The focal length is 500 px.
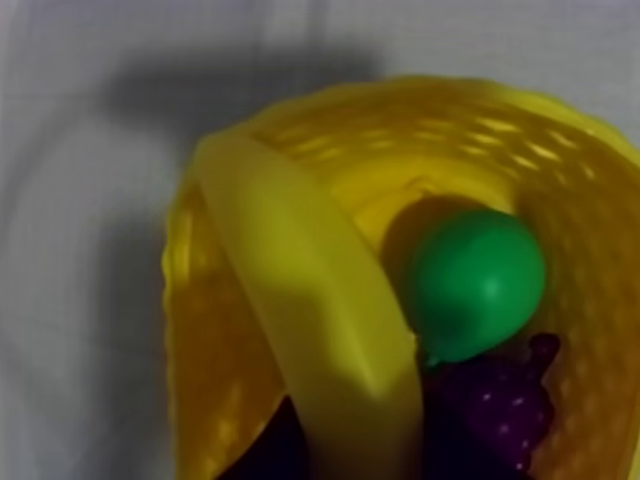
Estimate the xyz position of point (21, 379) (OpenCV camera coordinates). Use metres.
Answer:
(-0.234, 0.107, 0.323)

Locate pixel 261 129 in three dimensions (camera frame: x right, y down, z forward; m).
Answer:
(-0.020, -0.037, 0.164)

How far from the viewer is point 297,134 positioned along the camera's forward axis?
0.578 feet

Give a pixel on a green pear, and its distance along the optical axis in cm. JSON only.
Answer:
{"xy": [474, 284], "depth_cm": 20.3}

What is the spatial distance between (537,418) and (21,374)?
35.5 cm

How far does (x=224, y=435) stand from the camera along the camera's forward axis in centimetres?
20.0

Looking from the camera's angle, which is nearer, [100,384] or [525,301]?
[525,301]

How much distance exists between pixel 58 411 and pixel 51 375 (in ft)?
0.098

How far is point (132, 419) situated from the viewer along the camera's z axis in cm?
31.1

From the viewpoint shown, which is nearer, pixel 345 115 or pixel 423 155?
pixel 345 115

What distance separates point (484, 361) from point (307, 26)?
0.658 feet

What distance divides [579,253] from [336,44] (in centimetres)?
16.6

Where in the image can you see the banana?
(304, 319)

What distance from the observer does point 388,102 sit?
16.7 centimetres

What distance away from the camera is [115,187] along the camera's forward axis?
290 mm

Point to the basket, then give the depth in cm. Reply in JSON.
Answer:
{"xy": [599, 217], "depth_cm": 17.3}

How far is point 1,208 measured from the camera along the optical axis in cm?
30.6

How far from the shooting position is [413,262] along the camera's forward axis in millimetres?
226

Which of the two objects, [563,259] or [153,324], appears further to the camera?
[153,324]

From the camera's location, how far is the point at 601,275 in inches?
7.17
